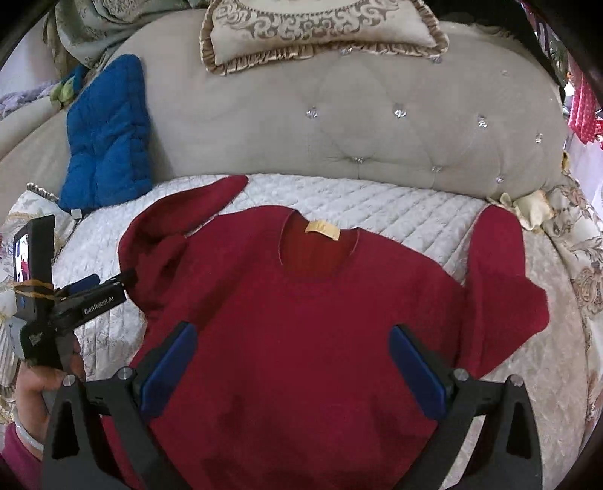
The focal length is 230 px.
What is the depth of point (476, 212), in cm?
30.8
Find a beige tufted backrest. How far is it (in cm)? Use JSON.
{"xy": [339, 124], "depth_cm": 35.5}
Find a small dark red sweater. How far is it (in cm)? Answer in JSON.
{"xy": [301, 320], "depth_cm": 21.0}
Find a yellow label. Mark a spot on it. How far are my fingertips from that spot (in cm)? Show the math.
Where the fingertips would meet: pixel (293, 320), depth: about 12.9 cm
Yellow label: pixel (322, 230), depth: about 29.9 cm
Forward = object depth - fingertip depth = 29.9 - 12.9 = 17.0 cm
Right of the fingertips: about 4.0 cm
Down from the fingertips: about -7.2 cm
Distance = sqrt(forward^2 + right^2 + down^2) = sqrt(17.0^2 + 4.0^2 + (-7.2)^2) = 18.9 cm
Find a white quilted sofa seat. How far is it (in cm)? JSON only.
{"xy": [377, 203], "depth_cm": 34.7}
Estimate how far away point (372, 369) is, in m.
0.170
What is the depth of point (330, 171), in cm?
42.0
